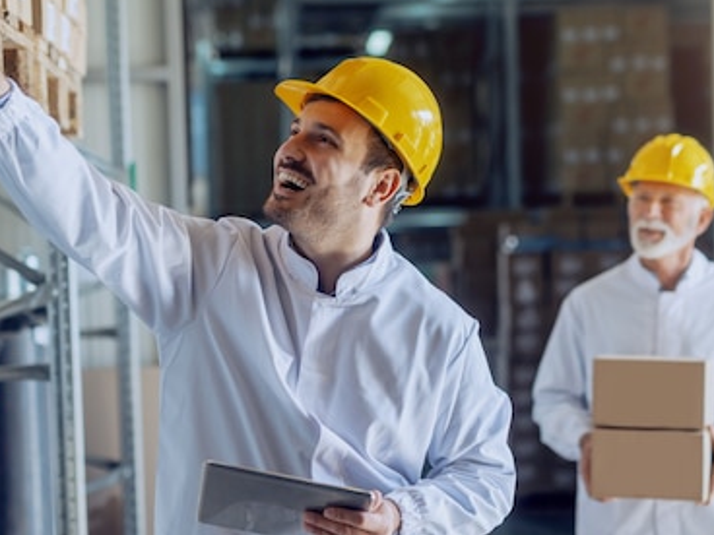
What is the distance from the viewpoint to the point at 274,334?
288 cm

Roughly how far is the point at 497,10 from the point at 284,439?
937cm

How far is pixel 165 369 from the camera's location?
299 centimetres

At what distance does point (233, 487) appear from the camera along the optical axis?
99.0 inches

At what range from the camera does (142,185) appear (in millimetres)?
6969

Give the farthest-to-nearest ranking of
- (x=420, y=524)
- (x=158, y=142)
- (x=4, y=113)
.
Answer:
(x=158, y=142) > (x=420, y=524) > (x=4, y=113)

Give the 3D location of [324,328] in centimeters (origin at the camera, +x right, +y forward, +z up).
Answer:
(-7, 290, -13)

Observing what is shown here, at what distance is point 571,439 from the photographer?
467 centimetres

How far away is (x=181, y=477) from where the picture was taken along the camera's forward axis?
2.86 metres

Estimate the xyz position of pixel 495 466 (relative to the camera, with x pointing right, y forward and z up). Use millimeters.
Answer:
(312, 2967, -447)

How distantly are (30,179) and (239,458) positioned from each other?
80cm

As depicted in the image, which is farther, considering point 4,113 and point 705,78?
point 705,78

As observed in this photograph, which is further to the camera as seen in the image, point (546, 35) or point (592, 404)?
point (546, 35)

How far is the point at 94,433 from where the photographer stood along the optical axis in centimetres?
679

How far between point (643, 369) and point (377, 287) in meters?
1.64

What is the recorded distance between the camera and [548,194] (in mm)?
11629

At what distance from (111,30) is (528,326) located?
5.40 meters

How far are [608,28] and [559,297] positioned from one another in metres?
2.13

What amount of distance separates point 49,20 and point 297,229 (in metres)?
1.05

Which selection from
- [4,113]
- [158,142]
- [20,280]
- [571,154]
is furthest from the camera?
[571,154]

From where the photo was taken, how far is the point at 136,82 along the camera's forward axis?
22.8 feet

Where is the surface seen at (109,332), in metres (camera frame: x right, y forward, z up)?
(-1.22, 6.56, -0.32)

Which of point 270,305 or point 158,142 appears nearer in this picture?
point 270,305
